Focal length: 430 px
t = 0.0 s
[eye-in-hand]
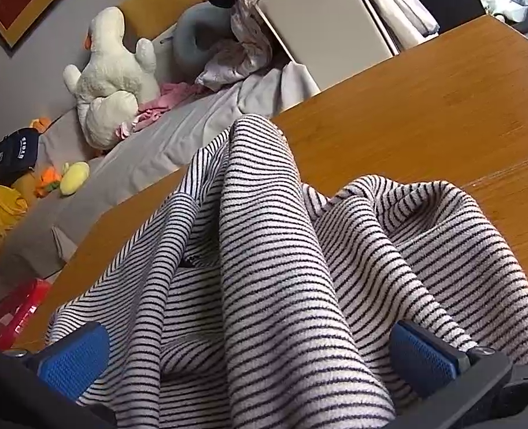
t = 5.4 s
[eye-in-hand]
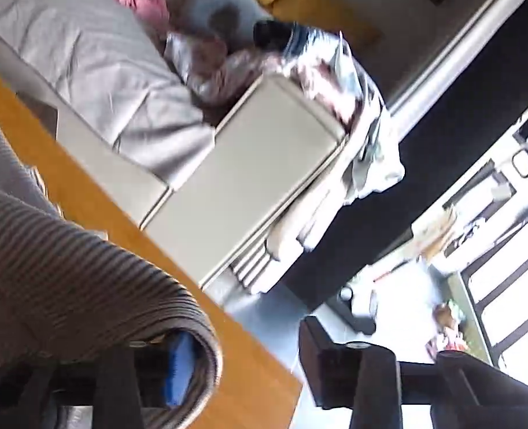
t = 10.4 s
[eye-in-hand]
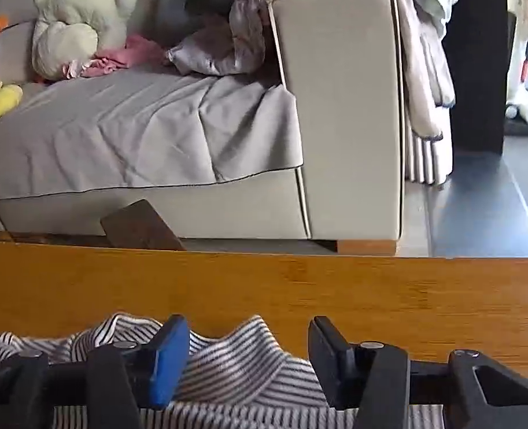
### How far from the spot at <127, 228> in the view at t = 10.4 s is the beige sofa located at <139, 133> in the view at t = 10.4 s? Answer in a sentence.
A string stretched from the beige sofa located at <139, 133> in the view at t = 10.4 s to the spot at <127, 228> in the view at t = 10.4 s would measure 0.7 feet.

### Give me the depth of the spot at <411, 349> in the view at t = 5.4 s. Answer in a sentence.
The camera sees the spot at <411, 349> in the view at t = 5.4 s at a depth of 7.2 feet.

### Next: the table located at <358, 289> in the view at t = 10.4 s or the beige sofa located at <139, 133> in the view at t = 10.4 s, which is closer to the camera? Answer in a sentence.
Of the beige sofa located at <139, 133> in the view at t = 10.4 s and the table located at <358, 289> in the view at t = 10.4 s, the one nearer the lens is the table.

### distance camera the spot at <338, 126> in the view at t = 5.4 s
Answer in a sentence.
The estimated depth of the spot at <338, 126> in the view at t = 5.4 s from the camera is 3.2 feet.

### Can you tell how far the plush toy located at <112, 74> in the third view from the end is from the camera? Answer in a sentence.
Measured from the camera, the plush toy located at <112, 74> in the third view from the end is 5.4 feet away.

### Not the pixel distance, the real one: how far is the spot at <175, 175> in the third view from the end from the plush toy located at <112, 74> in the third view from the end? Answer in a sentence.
Between the spot at <175, 175> in the third view from the end and the plush toy located at <112, 74> in the third view from the end, the distance is 4.3 feet.

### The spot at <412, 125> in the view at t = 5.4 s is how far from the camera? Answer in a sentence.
The estimated depth of the spot at <412, 125> in the view at t = 5.4 s from the camera is 4.3 feet.

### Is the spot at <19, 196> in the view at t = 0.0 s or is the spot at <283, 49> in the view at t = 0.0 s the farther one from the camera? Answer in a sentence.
Seen from the camera, of the spot at <19, 196> in the view at t = 0.0 s and the spot at <283, 49> in the view at t = 0.0 s the further one is the spot at <19, 196> in the view at t = 0.0 s.

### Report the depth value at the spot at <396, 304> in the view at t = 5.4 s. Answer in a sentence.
The z-distance from the camera to the spot at <396, 304> in the view at t = 5.4 s is 8.4 feet.

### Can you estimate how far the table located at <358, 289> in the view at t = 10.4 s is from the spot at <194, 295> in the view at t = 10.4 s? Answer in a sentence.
The segment joining the spot at <194, 295> in the view at t = 10.4 s and the table located at <358, 289> in the view at t = 10.4 s has a length of 0.4 feet.

